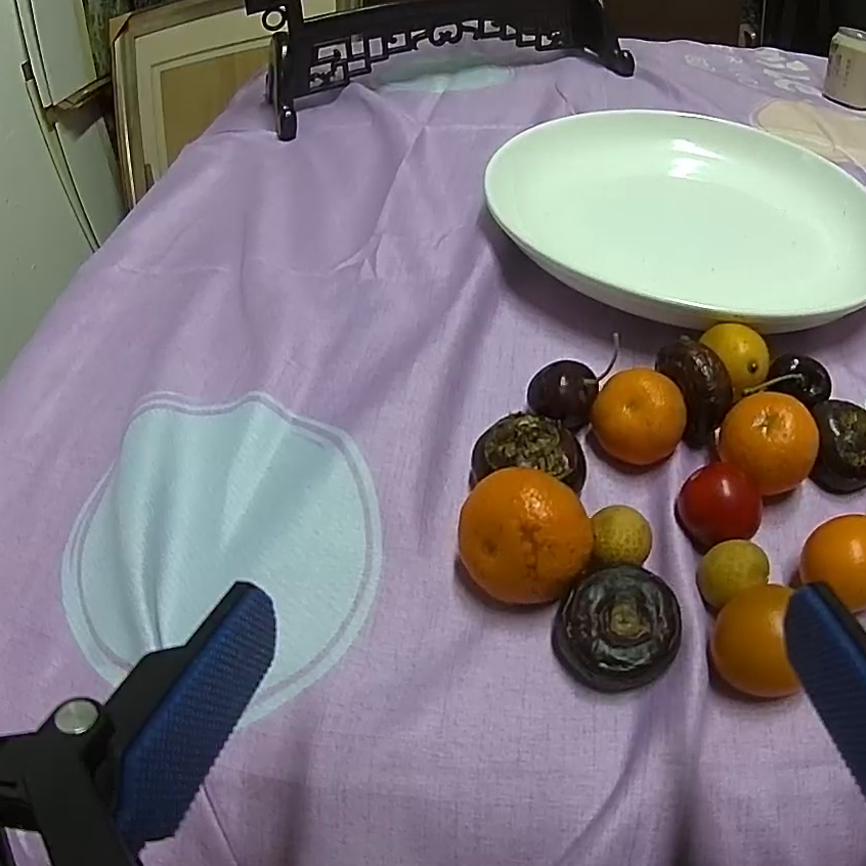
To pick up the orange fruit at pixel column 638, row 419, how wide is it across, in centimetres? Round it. Somewhere near 4 centimetres.
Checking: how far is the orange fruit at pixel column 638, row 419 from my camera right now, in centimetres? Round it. Looks like 24 centimetres.
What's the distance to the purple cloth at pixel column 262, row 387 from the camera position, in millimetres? Its depth is about 282 millimetres.
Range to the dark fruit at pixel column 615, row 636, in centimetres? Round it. Looks like 18 centimetres.
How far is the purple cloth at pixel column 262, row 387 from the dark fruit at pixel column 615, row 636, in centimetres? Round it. I'd say 20 centimetres.
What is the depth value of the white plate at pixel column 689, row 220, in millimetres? It's 379 millimetres away.
